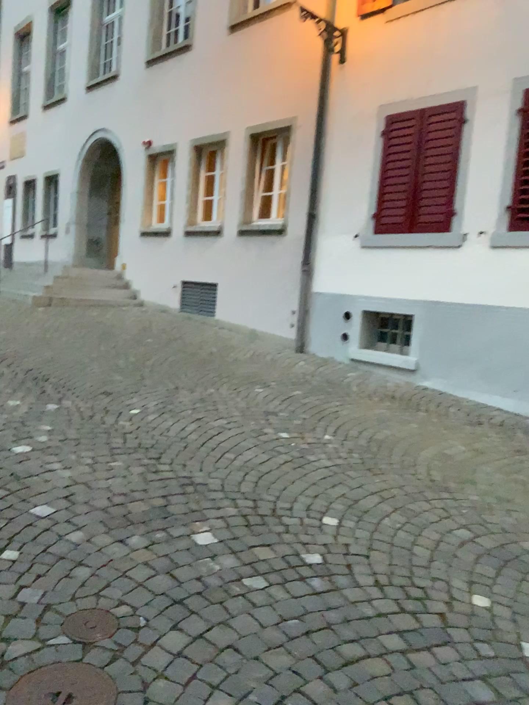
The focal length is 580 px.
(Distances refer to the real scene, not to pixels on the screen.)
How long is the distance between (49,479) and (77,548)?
70 cm

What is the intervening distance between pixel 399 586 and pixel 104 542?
1266mm

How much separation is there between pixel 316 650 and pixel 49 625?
91 centimetres

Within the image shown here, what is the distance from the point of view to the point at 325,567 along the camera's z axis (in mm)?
2543

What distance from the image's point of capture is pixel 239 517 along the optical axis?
2.92 meters

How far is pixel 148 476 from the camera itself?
129 inches

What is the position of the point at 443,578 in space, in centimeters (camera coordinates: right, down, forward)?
(80, 103, 259)

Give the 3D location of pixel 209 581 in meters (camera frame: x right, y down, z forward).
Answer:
(-0.21, 0.94, 2.32)

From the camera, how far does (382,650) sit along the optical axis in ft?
6.73

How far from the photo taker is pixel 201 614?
2.11 metres

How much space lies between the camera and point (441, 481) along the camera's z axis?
12.2ft

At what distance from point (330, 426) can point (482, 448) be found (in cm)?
115

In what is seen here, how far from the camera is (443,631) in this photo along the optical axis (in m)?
2.21

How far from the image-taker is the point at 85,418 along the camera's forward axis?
4.11 meters

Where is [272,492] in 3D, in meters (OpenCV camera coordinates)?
(0.05, 0.83, 3.29)

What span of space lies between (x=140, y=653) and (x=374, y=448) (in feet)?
8.66

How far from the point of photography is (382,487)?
3543 mm
